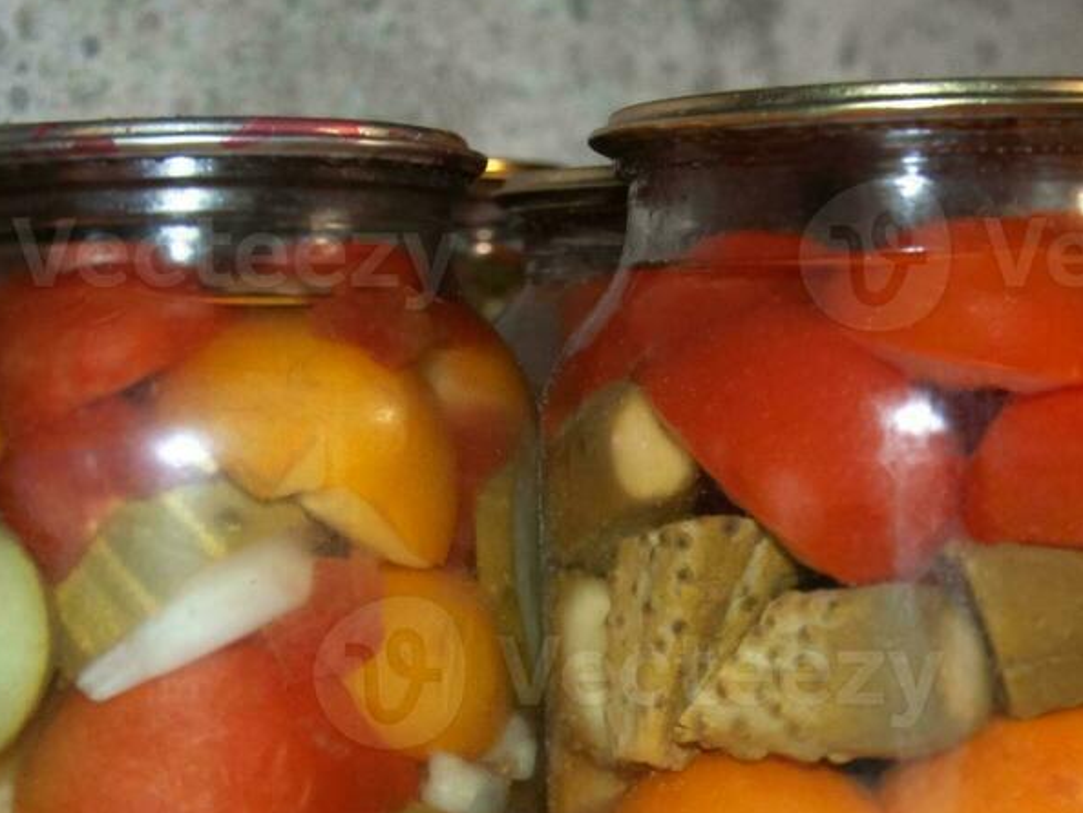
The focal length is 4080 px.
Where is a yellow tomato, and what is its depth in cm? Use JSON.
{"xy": [320, 432], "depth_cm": 57.1}
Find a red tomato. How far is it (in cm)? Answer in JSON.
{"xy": [209, 771], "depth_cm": 56.5}
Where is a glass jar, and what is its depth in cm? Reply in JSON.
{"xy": [923, 707], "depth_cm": 57.0}
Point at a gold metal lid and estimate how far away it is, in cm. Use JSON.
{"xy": [908, 108], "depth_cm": 56.5}
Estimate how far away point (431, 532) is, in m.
0.589
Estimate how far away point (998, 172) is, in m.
0.588
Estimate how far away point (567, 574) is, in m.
0.604
